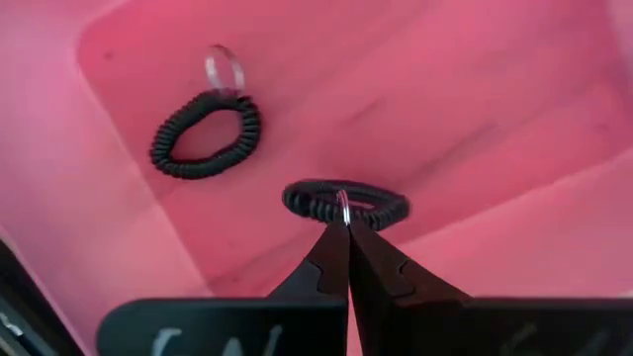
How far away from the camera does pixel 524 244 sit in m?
0.164

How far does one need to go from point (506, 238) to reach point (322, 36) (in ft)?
0.444

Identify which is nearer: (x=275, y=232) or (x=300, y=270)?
(x=300, y=270)

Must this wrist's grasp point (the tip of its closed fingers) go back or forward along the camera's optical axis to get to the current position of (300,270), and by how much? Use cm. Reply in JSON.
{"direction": "back", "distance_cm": 3.9}

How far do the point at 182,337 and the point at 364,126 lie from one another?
132mm

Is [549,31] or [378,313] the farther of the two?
[549,31]

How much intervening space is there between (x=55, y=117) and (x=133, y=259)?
0.240ft

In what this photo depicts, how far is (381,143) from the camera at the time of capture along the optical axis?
0.155 meters

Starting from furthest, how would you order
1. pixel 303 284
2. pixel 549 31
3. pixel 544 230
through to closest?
pixel 544 230
pixel 549 31
pixel 303 284

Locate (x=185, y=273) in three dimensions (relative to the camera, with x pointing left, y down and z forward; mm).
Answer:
(71, 50, 170)

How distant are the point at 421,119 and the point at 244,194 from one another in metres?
0.095

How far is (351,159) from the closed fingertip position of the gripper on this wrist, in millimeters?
57

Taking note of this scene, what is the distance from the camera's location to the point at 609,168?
0.495 feet

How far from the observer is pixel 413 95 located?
149 mm

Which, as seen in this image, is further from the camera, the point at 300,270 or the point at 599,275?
the point at 599,275

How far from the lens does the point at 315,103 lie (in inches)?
6.00

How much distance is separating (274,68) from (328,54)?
26mm

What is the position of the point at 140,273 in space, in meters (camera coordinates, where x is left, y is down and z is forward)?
(0.089, 0.046, 0.159)

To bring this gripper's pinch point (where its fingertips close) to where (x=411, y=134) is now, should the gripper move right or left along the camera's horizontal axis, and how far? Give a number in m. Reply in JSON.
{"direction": "right", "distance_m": 0.034}

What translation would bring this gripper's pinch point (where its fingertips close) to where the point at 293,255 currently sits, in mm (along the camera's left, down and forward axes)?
(24, 21, 61)

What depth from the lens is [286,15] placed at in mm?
144

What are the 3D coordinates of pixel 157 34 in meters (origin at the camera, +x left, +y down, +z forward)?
(0.075, -0.069, 0.148)

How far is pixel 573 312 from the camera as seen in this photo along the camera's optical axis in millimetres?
34

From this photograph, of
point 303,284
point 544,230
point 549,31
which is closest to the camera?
point 303,284

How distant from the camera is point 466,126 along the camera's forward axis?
151 millimetres

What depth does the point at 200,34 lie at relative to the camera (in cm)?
14.7

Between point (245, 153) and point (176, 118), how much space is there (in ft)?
0.120
